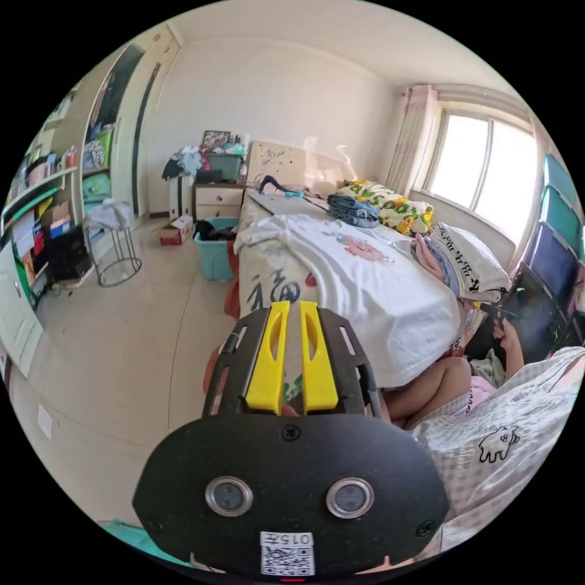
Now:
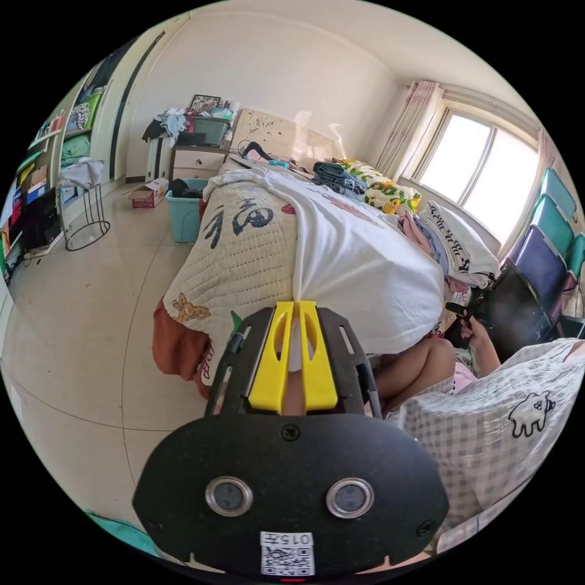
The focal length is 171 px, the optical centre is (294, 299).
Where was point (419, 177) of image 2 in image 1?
[429, 187]
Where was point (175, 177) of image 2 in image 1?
[199, 216]
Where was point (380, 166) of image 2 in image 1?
[390, 182]
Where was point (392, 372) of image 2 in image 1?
[408, 393]
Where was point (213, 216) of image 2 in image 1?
[252, 287]
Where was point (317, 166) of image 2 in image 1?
[331, 199]
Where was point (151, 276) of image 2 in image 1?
[188, 313]
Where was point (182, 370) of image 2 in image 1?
hidden
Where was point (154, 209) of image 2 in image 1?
[182, 246]
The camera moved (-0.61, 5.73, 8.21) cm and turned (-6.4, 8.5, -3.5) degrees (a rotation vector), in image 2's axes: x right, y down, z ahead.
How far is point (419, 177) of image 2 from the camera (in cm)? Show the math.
Match in image 1: (429, 187)
Lens distortion: too large to triangulate
Depth ≈ 151.8 cm
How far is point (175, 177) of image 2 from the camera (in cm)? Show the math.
Match in image 1: (199, 216)
Lens distortion: too large to triangulate
Depth ≈ 116.4 cm
